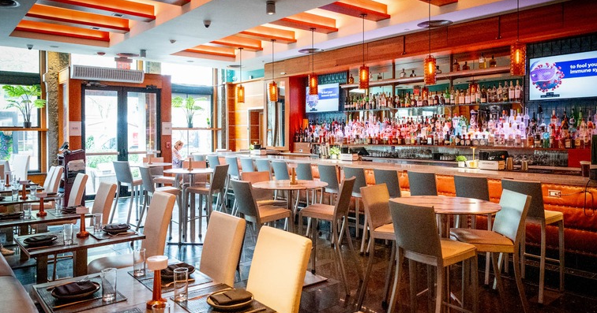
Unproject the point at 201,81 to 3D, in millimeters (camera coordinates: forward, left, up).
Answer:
(12680, 2784, 2160)

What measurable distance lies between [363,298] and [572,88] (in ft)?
14.4

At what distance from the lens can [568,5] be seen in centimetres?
570

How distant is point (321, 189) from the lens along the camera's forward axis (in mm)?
6269

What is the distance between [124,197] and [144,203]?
12.6 feet

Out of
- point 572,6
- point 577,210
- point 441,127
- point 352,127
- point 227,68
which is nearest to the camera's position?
point 577,210

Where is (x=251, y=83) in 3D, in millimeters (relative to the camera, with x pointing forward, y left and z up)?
(12027, 1283, 2007)

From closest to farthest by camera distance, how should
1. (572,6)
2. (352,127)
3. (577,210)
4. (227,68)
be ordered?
(577,210)
(572,6)
(352,127)
(227,68)

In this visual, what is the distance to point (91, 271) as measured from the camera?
3.30 metres

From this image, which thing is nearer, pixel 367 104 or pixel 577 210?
pixel 577 210

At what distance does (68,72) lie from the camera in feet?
30.5

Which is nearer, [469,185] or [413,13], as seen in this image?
[469,185]

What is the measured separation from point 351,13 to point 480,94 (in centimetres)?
240

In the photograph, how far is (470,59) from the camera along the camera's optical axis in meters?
7.28

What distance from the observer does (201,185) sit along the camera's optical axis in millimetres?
6449

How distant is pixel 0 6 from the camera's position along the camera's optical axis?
546cm

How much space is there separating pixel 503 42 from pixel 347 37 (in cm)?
260

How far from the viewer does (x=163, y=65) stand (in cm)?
1180

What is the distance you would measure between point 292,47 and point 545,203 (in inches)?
228

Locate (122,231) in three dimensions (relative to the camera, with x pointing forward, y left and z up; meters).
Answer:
(3.28, 1.30, -0.56)

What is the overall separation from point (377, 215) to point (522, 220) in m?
1.11

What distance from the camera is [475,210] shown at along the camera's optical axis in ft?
10.4

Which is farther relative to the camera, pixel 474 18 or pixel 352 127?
pixel 352 127
